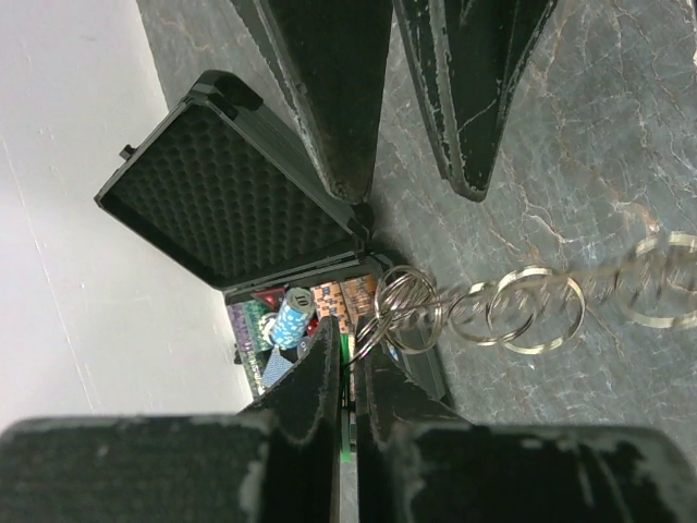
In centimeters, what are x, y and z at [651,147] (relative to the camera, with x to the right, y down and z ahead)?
(20.7, -7.8, 31.6)

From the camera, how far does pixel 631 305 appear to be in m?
0.351

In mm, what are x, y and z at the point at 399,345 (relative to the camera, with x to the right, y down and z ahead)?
(51, 85, 472)

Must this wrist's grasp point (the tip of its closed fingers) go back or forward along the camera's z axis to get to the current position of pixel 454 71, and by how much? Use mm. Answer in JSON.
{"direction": "back", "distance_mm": 55}

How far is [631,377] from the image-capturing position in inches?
14.34

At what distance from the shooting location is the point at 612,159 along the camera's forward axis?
334mm

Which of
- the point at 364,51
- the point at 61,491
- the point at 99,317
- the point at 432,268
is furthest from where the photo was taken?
the point at 99,317

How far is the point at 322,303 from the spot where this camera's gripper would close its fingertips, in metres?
0.363

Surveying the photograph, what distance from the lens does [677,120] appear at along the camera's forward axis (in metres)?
0.302

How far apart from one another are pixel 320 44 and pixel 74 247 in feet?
2.310

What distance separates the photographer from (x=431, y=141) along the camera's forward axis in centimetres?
10.2

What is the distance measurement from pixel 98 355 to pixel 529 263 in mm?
627

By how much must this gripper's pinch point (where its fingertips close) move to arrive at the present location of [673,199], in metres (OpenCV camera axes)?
(0.221, -0.061, 0.166)

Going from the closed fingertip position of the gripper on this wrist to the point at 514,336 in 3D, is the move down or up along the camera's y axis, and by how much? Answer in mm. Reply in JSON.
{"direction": "down", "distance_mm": 49}

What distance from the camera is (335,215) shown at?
43.2 cm

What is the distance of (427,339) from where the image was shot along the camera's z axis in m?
0.483

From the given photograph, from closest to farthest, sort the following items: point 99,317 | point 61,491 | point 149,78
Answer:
1. point 61,491
2. point 99,317
3. point 149,78

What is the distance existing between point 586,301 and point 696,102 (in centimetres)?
15.8

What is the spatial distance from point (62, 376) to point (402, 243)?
0.530 m

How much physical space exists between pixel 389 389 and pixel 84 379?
0.738 m

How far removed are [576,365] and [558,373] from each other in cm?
2.0

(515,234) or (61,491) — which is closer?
(61,491)

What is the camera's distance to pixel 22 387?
2.099 feet

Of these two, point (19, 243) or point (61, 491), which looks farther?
point (19, 243)

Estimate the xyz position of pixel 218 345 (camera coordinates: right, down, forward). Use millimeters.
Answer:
(-230, 149, 836)

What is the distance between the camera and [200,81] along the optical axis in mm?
376

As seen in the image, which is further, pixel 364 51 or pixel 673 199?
pixel 673 199
